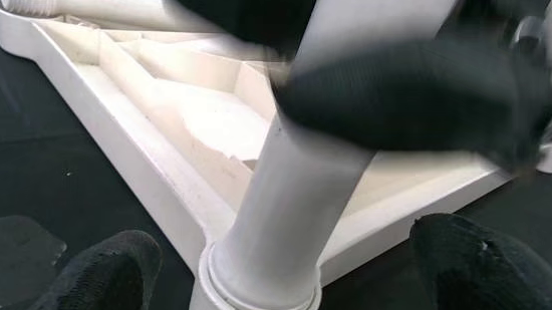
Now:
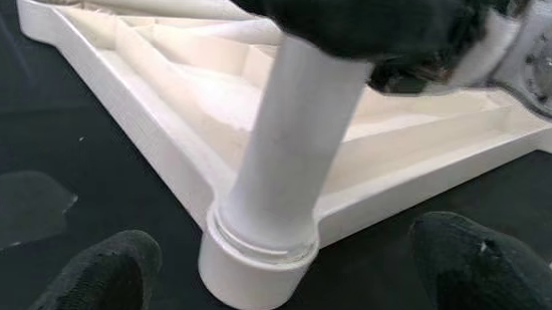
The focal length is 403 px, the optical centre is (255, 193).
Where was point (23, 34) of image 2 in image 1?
[1, 48]
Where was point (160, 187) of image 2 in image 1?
[152, 227]
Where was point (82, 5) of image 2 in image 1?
[64, 18]
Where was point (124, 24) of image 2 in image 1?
[109, 39]
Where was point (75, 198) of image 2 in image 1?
[64, 246]
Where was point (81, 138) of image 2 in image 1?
[68, 174]
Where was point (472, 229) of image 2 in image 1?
on the gripper
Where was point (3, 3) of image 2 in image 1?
out of view
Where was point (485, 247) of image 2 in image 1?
on the gripper
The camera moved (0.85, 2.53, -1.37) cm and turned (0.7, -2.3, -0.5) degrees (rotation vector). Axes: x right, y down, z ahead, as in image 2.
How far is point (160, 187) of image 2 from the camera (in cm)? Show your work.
Same point in image 1: (152, 227)
Lens distortion: small
Without the rotation = (152, 227) rotated by (-0.7, 2.3, 0.5) degrees = (169, 231)
Disparity in y = 231 - 187 = 44 px
Pixels from centre = 231 - 193 = 38 px
Depth = (focal length × move down - pixels from centre × move ahead) / disparity = (403 × 2.53 - 38 × (-1.37)) / 44 = (1019.59 - (-52.06)) / 44 = 1071.65 / 44 = 24.4 cm
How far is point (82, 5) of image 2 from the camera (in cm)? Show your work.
Same point in image 1: (64, 18)
Lens distortion: small
Without the rotation = (64, 18) rotated by (-0.7, 2.3, 0.5) degrees = (86, 25)
Disparity in y = 25 - 5 = 20 px
Pixels from centre = 25 - 193 = -168 px
Depth = (focal length × move down - pixels from centre × move ahead) / disparity = (403 × 2.53 - (-168) × (-1.37)) / 20 = (1019.59 - 230.16) / 20 = 789.43 / 20 = 39.5 cm
